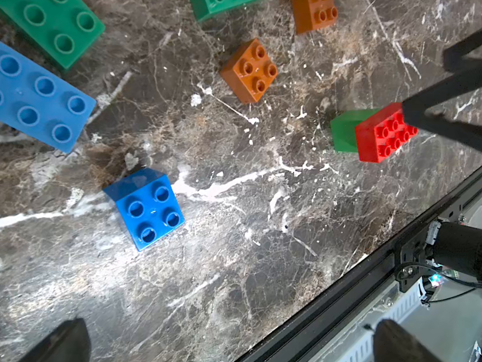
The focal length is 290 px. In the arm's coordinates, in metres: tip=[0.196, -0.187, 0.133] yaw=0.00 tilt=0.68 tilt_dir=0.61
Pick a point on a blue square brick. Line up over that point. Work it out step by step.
Blue square brick: pixel (147, 207)
Spot straight below the gripper: (144, 251)
Offset right in the image: about 0.003 m
Offset up in the image: about 0.024 m
Image right, in the arm's axes = (cos(yaw), sin(yaw)) = (cos(0.00), sin(0.00)) = (1.000, 0.000)
Image up, in the arm's axes = (-sin(yaw), cos(yaw)) = (0.000, 1.000)
Move = offset right * image right + offset up * image up = 0.003 * (1.000, 0.000) + 0.024 * (0.000, 1.000) = (0.003, 0.024) m
Goal = tip + move = (0.196, -0.187) + (0.003, 0.024) = (0.199, -0.163) m
Length of the move = sqrt(0.003^2 + 0.024^2) = 0.024 m
Lined up already (within 0.02 m)? 0.024 >= 0.02, so no
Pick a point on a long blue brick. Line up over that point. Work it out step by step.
Long blue brick: pixel (8, 87)
Spot straight below the gripper: (144, 251)
Offset right in the image: about -0.058 m
Offset up in the image: about 0.083 m
Image right, in the arm's axes = (cos(yaw), sin(yaw)) = (cos(0.00), sin(0.00)) = (1.000, 0.000)
Image up, in the arm's axes = (-sin(yaw), cos(yaw)) = (0.000, 1.000)
Move = offset right * image right + offset up * image up = -0.058 * (1.000, 0.000) + 0.083 * (0.000, 1.000) = (-0.058, 0.083) m
Goal = tip + move = (0.196, -0.187) + (-0.058, 0.083) = (0.138, -0.104) m
Length of the move = sqrt((-0.058)^2 + 0.083^2) = 0.101 m
Lined up already (within 0.02 m)? 0.101 >= 0.02, so no
